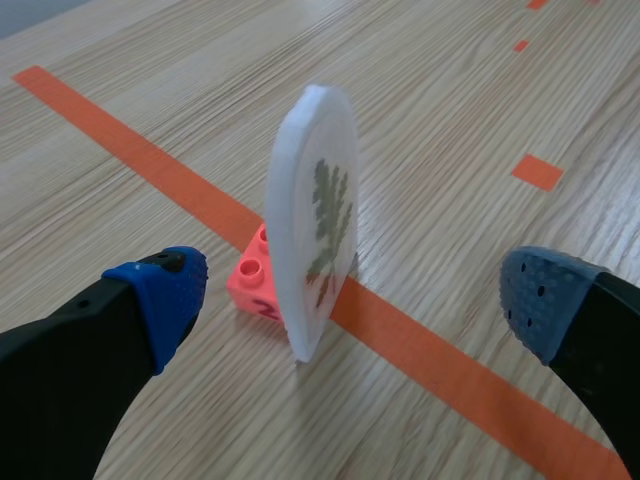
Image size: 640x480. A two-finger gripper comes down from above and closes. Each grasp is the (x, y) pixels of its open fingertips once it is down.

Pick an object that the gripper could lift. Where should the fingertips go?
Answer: [[236, 182], [404, 220]]

